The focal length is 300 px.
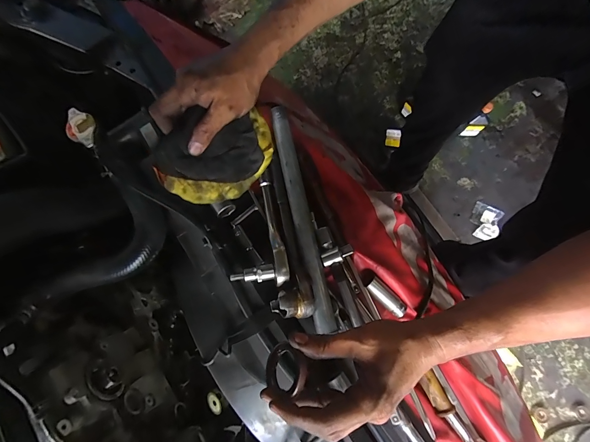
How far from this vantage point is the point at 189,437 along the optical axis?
1.478 feet

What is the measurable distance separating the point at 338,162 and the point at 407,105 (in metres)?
1.145

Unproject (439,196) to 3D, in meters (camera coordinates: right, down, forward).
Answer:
(0.710, -0.120, 1.463)

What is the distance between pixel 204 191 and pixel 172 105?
10.5 centimetres

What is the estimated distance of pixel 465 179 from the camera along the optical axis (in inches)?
57.64

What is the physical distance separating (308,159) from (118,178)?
0.281 metres

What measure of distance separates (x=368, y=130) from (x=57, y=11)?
127.7 centimetres

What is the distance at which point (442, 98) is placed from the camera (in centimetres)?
61.4

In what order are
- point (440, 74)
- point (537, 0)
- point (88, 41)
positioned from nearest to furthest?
point (537, 0)
point (88, 41)
point (440, 74)

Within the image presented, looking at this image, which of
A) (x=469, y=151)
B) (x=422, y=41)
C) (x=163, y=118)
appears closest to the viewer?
(x=163, y=118)

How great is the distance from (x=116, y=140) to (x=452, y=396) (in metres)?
0.610

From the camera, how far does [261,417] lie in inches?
14.74

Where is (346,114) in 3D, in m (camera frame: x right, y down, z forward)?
(0.272, -0.560, 1.584)

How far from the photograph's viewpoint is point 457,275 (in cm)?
63.2

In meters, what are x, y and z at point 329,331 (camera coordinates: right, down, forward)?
(0.044, 0.138, 0.373)

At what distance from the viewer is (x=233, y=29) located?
170.8 cm

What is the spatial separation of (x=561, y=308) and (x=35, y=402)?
1.780ft

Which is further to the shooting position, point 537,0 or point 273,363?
point 537,0

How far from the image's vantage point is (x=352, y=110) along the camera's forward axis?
1594 millimetres

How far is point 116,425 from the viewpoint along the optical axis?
0.413 m

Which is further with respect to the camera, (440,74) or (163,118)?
(440,74)

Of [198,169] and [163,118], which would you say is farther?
[198,169]

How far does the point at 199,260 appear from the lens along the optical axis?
1.346ft
